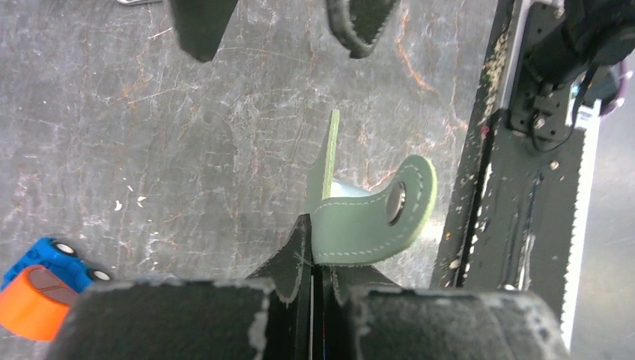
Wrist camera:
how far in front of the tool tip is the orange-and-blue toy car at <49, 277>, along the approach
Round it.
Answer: 4 cm in the pointing direction.
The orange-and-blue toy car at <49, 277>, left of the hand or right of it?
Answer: Going by the photo, left.
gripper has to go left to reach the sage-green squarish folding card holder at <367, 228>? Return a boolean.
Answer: false
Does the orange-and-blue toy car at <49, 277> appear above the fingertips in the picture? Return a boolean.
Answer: False.
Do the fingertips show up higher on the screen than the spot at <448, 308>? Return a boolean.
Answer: True.
